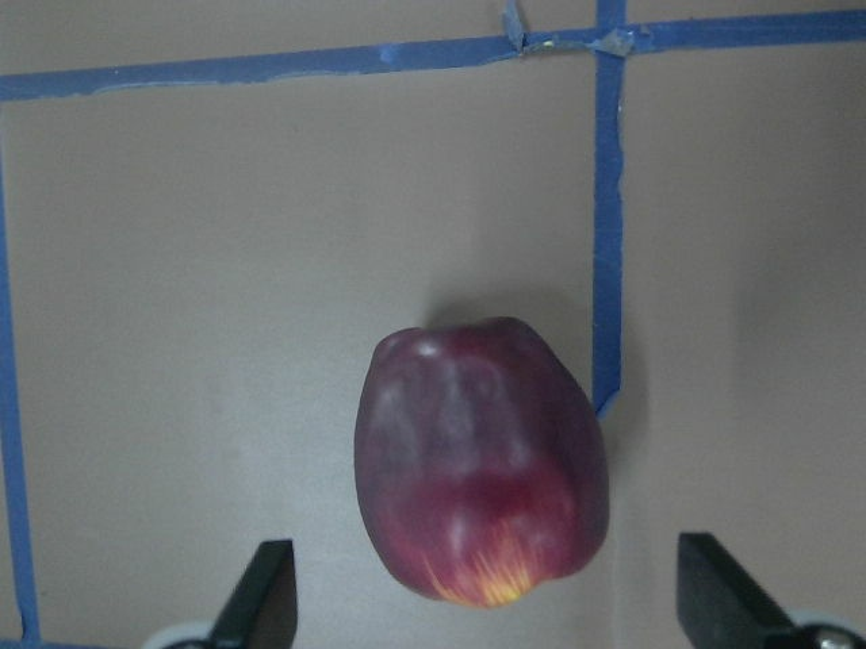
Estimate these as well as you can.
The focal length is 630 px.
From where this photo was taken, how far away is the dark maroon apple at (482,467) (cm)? 17.6 centimetres
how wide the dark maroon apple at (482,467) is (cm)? 7.8 centimetres
